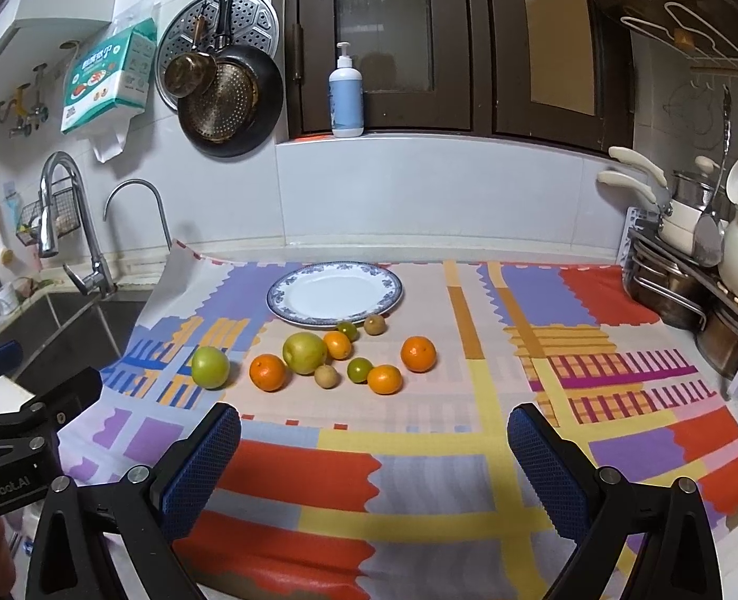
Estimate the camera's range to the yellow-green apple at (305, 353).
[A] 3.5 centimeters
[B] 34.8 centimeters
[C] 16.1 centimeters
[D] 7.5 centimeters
[B] 34.8 centimeters
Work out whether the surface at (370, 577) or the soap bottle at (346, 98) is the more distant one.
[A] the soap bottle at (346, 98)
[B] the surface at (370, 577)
[A] the soap bottle at (346, 98)
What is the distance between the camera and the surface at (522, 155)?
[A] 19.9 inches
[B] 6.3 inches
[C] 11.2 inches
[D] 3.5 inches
[A] 19.9 inches
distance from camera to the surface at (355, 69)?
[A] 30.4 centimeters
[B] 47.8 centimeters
[B] 47.8 centimeters
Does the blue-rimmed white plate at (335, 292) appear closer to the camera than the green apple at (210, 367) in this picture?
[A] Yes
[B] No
[B] No
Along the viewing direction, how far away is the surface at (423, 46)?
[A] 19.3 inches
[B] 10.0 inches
[A] 19.3 inches
